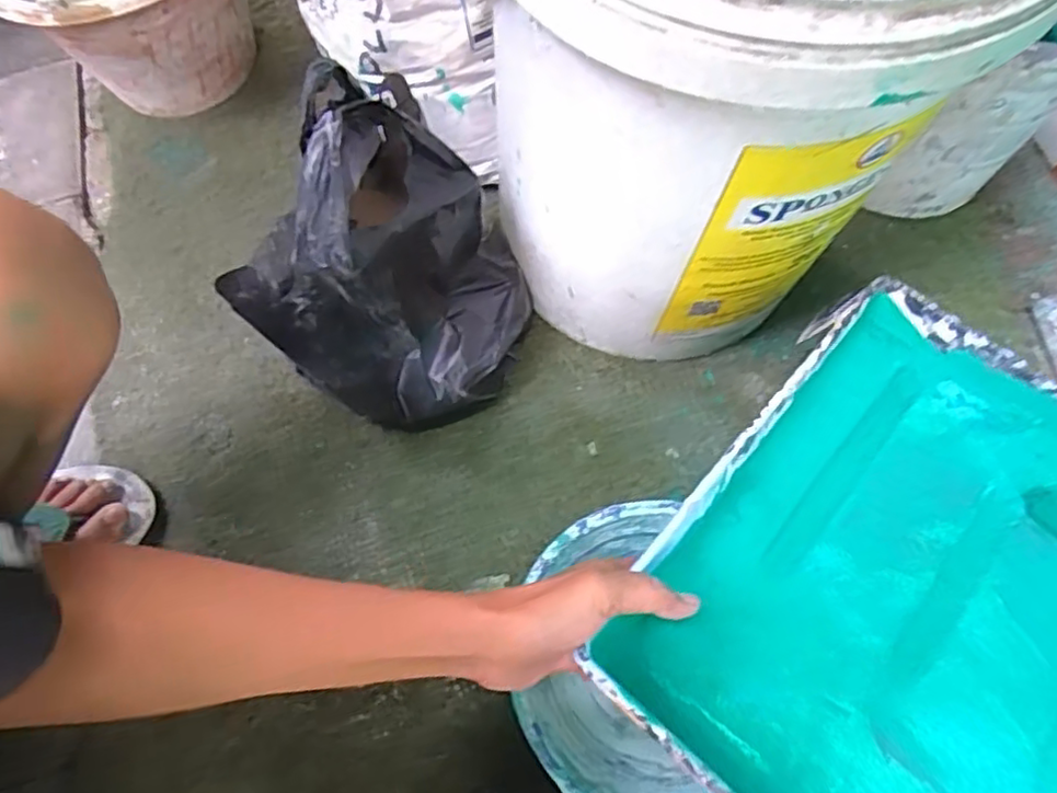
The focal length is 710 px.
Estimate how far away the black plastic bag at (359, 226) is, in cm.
49.8
